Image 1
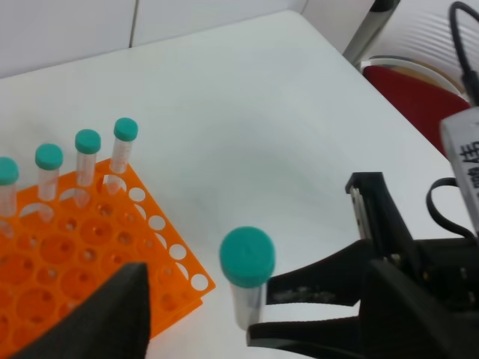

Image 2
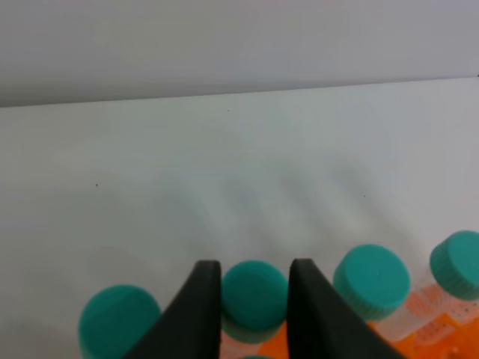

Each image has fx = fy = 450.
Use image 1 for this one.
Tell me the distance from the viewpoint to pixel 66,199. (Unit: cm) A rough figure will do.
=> Around 41 cm.
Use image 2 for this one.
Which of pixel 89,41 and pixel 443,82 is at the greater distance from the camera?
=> It would be pixel 443,82.
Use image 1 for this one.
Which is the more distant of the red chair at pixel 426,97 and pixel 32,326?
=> That would be the red chair at pixel 426,97.
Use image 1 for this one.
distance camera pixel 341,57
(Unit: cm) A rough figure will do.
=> Depth: 82 cm.
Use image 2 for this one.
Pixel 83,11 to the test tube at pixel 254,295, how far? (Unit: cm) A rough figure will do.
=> Roughly 23 cm in a straight line.
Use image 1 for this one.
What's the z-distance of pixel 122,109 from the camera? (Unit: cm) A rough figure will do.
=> Approximately 56 cm.
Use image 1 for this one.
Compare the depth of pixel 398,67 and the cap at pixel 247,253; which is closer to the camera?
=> The cap at pixel 247,253.
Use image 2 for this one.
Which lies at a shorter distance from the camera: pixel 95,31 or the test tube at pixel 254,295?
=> The test tube at pixel 254,295 is closer to the camera.
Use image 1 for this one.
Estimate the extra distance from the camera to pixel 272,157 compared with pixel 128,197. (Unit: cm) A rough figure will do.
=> Roughly 17 cm farther from the camera.
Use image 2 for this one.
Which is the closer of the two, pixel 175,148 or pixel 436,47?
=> Pixel 175,148, I think.
